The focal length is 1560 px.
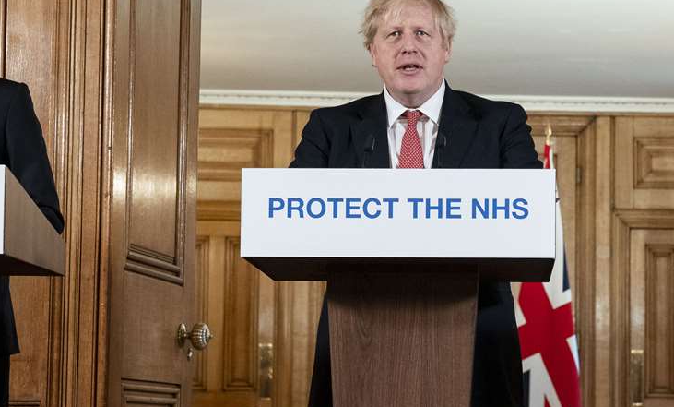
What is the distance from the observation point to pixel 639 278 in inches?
379

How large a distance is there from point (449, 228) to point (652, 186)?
759 centimetres

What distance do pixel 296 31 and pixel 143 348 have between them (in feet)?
15.4

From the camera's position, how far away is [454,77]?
30.8ft

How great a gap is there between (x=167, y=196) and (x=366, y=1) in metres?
3.85

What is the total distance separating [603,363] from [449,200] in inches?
294

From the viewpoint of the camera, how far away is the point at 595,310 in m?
9.60

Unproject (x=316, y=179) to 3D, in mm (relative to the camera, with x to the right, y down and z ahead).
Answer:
(-29, -35, 2324)

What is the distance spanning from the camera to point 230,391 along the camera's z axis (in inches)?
383

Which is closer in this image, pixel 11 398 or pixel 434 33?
pixel 434 33

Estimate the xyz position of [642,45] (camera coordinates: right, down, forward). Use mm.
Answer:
(1674, -866, 8499)

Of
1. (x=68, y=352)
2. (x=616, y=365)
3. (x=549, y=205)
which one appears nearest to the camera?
(x=549, y=205)

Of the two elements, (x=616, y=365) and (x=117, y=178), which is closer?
(x=117, y=178)

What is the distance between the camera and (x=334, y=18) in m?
8.16

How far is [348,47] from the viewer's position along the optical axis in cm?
871

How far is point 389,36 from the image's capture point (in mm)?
2961

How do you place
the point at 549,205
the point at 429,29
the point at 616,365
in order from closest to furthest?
the point at 549,205 < the point at 429,29 < the point at 616,365

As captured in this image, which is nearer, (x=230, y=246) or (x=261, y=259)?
(x=261, y=259)

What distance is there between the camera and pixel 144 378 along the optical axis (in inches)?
157

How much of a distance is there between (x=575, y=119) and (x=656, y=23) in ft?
5.73

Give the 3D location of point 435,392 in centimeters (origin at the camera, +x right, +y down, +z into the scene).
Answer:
(16, 30, 247)

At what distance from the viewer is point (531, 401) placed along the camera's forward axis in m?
7.81

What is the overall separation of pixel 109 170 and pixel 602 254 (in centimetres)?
628
